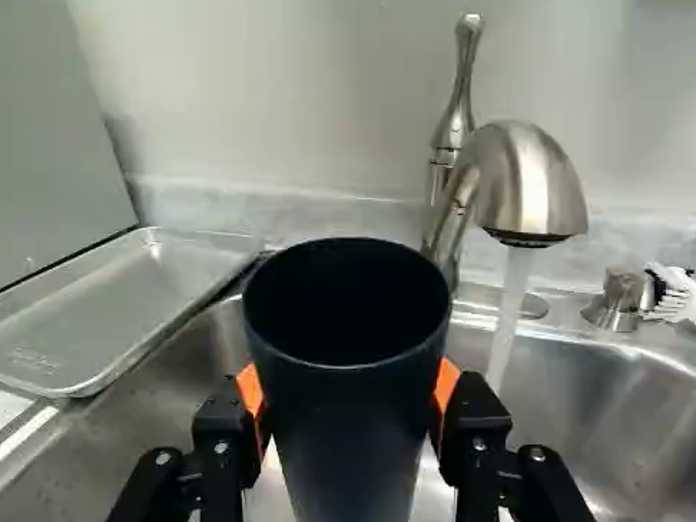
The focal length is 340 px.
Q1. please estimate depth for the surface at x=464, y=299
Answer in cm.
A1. 38.7 cm

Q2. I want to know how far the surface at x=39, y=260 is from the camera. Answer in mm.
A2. 415 mm

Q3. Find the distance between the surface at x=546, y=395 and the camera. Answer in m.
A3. 0.350 m

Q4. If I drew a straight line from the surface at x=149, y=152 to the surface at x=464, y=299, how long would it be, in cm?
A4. 52.9 cm

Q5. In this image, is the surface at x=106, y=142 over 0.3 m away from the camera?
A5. Yes

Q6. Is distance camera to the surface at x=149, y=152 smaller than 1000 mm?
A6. Yes

